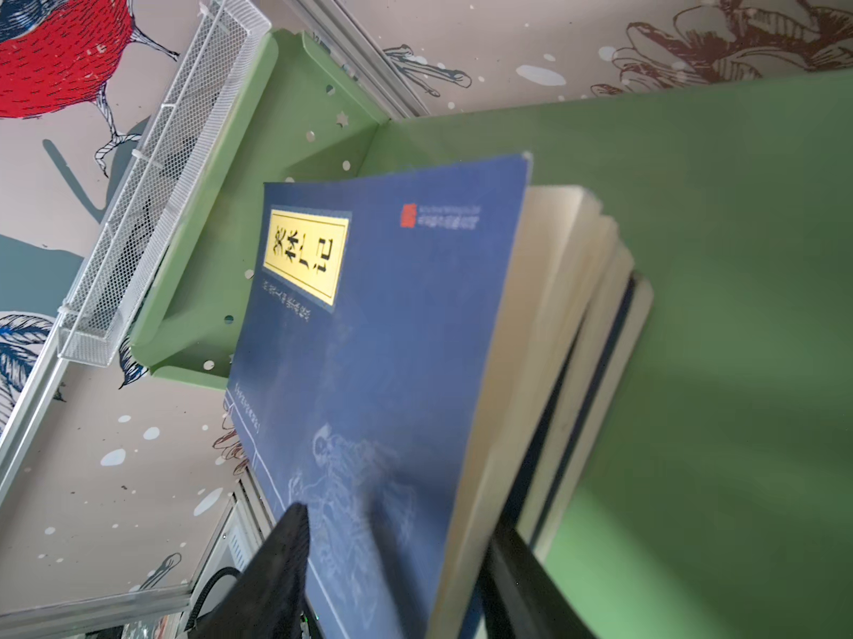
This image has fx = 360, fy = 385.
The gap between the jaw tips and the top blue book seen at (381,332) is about 46 mm.
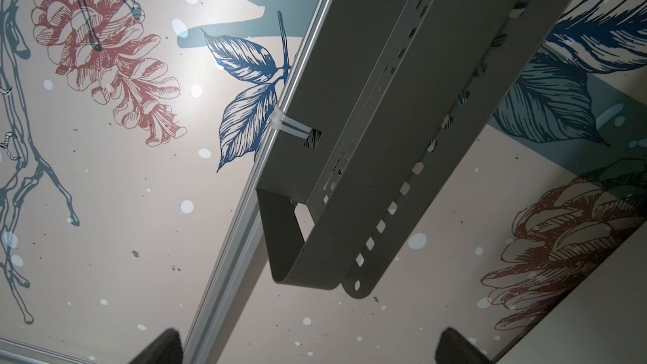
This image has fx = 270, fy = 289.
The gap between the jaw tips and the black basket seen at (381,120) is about 87 mm.
